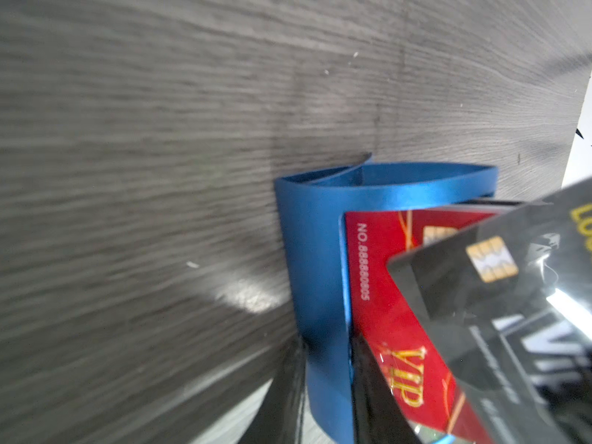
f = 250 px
distance from camera to the point at 346,50?
1: 148 mm
2: 79 mm
3: 42 mm
4: 276 mm
2
Camera distance of the point at 521,74?
1: 171 mm
2: 267 mm
1
At what distance from the camera does the point at 339,263 appear?
1: 35 mm
2: 72 mm
2
The point at 346,50 from the point at 521,74, distance?
1: 191 mm
2: 292 mm
3: 125 mm
4: 445 mm
1
How far does the point at 447,110 lie from the point of view of this shot?
1: 60 mm
2: 121 mm
2
